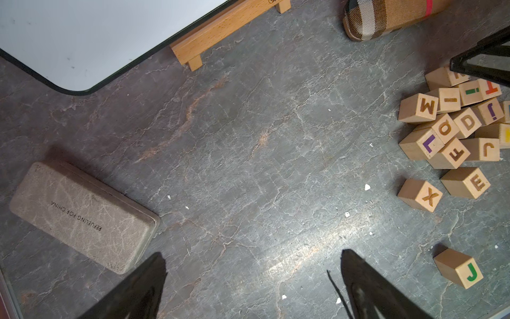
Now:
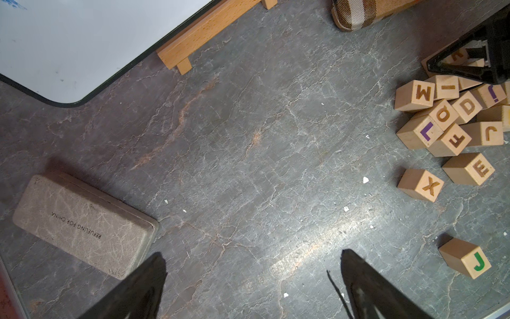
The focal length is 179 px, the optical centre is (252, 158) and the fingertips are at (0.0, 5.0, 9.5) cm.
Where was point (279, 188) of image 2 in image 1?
[283, 190]
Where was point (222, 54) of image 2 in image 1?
[234, 54]
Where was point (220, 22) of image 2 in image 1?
[235, 22]
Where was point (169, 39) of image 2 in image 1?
[183, 34]
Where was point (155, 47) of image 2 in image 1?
[169, 42]
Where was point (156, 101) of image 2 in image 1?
[164, 95]
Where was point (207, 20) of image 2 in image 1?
[223, 19]
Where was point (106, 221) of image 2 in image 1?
[107, 214]
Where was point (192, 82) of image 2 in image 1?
[201, 79]
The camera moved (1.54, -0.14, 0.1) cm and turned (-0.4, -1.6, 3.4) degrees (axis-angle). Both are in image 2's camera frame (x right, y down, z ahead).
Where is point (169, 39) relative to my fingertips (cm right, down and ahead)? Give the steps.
In image 1: (183, 34)
Lens distortion: small, but non-square pixels can throw off triangulation
Depth ~ 21.8 cm
Right of the camera ~ -10.2 cm
Down from the camera ~ -13.6 cm
From the fingertips = (right, down, depth) - fingertips = (-10.2, -13.6, 21.8) - (0.0, 5.0, 9.5) = (-10.2, -18.6, 12.3) cm
Would the fingertips close on that exact spot? no
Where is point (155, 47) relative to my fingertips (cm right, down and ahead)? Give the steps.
In image 1: (169, 42)
Lens distortion: small
Without the rotation = (169, 42) rotated by (0.4, 1.6, -3.4) degrees = (168, 47)
Disparity in x = 168 - 155 = 13 px
Pixels from centre = 168 - 252 = -84 px
Depth = (focal length * move right - pixels from centre * move ahead) / disparity = (179 * 1.54 - (-84) * 0.1) / 13 = (275.66 - (-8.4)) / 13 = 284.06 / 13 = 21.9 cm
Right of the camera ~ -12.0 cm
Down from the camera ~ -12.7 cm
From the fingertips = (right, down, depth) - fingertips = (-12.0, -12.7, 21.9) - (0.0, 5.0, 9.5) = (-12.0, -17.7, 12.4) cm
Would the fingertips close on that exact spot? no
